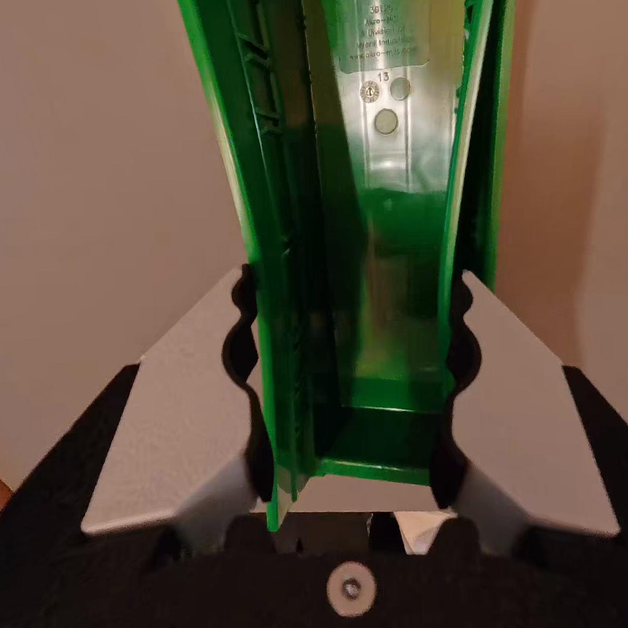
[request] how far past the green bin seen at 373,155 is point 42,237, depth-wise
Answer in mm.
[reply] 174 millimetres
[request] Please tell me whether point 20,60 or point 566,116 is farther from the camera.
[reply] point 20,60
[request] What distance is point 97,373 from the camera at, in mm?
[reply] 440 millimetres
